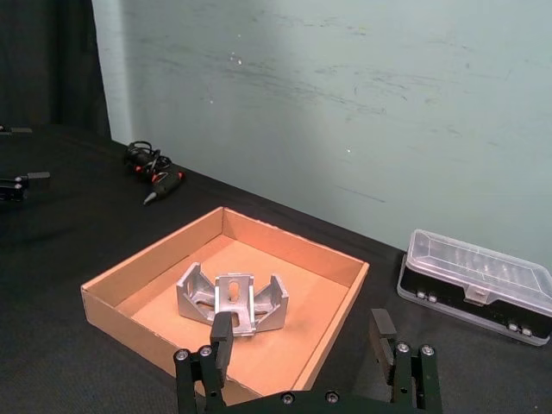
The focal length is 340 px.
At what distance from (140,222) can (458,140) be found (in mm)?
575

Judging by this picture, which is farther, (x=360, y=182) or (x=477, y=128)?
(x=360, y=182)

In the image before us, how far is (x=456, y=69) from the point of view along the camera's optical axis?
0.60m

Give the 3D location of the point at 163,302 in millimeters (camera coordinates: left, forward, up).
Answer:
(110, 334, -93)

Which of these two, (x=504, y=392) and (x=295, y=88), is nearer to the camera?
(x=504, y=392)

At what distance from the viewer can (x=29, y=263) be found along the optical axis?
35.8 cm

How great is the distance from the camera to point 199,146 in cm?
98.0

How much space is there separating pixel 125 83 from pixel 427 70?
877 mm

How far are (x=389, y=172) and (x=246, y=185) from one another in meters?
0.39

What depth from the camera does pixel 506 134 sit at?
1.944 ft

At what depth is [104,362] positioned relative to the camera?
27.0cm

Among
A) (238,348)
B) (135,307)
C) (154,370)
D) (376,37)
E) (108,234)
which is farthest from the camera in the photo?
(376,37)

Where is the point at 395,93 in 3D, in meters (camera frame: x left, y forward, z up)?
(-0.237, 0.666, 0.225)

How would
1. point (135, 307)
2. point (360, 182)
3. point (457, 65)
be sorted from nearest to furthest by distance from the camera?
point (135, 307) → point (457, 65) → point (360, 182)

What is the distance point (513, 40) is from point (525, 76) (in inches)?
2.38

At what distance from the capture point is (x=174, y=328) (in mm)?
307

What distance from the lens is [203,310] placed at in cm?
32.5

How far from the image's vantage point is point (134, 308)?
1.053 ft

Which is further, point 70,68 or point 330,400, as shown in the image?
point 70,68

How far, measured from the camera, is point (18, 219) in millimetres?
425

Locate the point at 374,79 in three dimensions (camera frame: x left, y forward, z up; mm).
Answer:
(-199, 678, 257)

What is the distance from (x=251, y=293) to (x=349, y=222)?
0.54 m

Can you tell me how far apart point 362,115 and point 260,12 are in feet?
1.08
